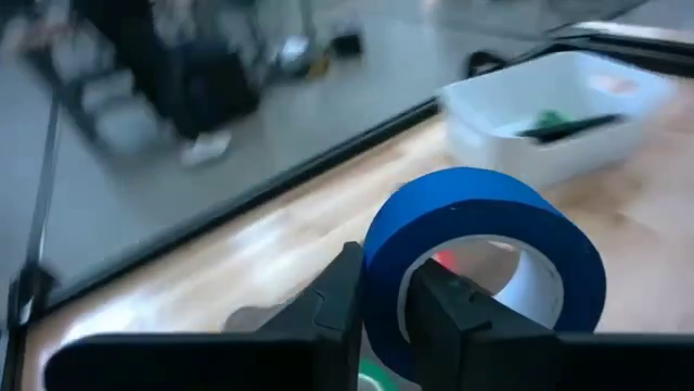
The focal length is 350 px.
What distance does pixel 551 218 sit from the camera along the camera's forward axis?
8.3 centimetres

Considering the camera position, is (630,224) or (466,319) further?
(630,224)

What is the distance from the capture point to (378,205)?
1.367 ft

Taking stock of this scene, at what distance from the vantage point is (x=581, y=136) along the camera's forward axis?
35.0 cm

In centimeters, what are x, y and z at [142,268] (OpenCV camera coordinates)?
(-23.2, 7.7, 39.0)

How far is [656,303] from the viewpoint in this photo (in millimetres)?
287

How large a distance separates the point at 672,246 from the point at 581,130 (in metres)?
0.138

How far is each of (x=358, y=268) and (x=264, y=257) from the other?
31.2cm

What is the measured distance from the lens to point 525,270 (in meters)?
0.112

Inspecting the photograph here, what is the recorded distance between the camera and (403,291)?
90 mm

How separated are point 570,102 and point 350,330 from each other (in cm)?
50.1

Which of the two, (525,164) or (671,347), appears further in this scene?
(525,164)

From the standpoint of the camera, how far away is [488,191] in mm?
86

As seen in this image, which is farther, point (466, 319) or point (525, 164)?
point (525, 164)

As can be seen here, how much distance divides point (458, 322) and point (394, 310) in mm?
31

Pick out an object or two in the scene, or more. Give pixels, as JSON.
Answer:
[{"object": "red roll", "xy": [444, 261]}]

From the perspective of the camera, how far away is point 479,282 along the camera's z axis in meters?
0.323

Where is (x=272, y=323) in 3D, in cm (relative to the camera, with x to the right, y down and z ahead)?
(-1.4, 2.2, 6.3)
